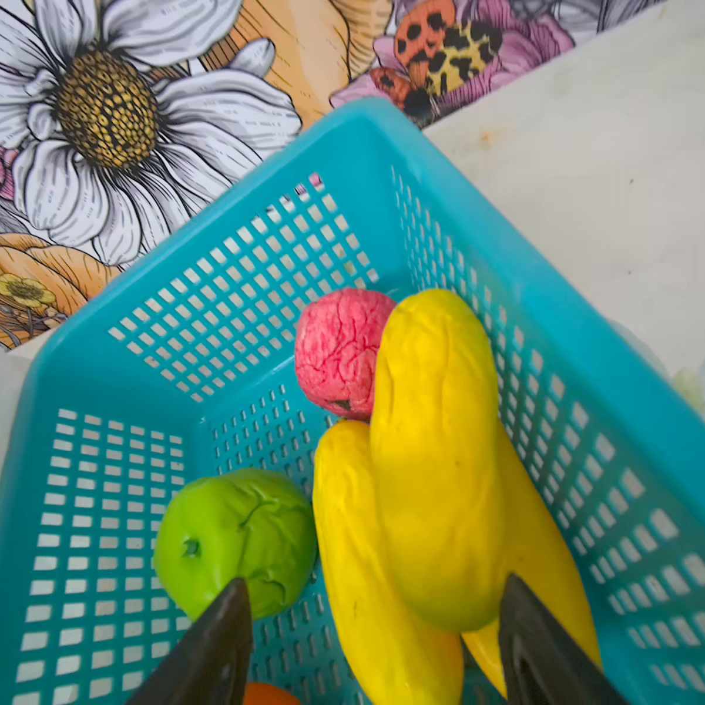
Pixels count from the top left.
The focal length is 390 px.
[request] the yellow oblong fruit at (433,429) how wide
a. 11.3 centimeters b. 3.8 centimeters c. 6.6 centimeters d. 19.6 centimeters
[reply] b
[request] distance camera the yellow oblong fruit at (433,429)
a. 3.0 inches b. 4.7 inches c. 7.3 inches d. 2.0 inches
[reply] b
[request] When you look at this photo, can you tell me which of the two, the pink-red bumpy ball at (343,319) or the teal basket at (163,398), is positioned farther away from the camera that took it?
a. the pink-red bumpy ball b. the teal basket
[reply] b
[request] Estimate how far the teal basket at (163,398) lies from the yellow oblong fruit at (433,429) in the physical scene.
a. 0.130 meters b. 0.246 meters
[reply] b
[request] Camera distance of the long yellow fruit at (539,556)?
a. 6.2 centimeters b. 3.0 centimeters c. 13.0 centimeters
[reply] c
